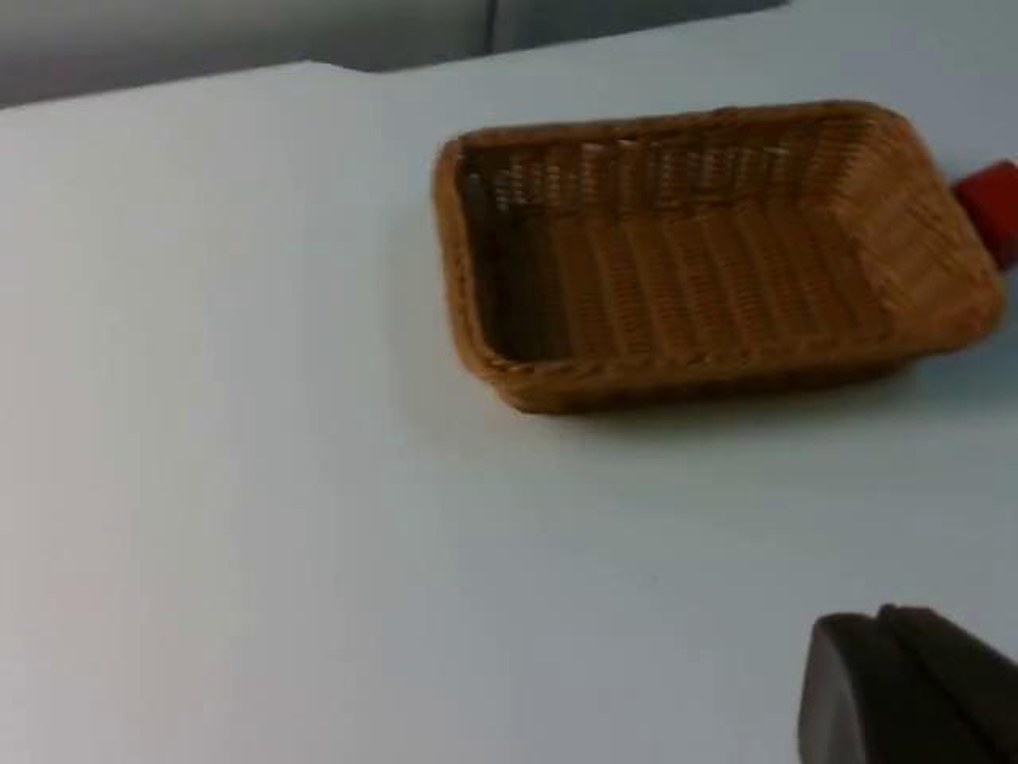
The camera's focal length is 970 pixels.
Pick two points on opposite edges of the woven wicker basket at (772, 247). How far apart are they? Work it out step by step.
Physical span ≈ 28.3 cm
Edges: (447, 278), (969, 225)
Span in pixels = √((969 - 447)² + (278 - 225)²) = 525 px
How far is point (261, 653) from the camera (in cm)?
44.2
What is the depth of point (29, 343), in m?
0.540
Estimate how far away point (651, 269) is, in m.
0.588
